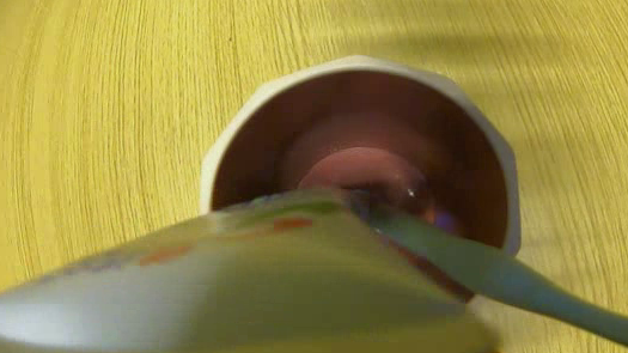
Let me know the depth of the point at (174, 125). Answer: The point at (174, 125) sits about 28.0 cm away.
What depth would a depth sensor at the camera report for the point at (75, 184)? Answer: I'd estimate 29.0 cm.
Is the point at (199, 41) at less than 10 cm from the camera? Answer: nope
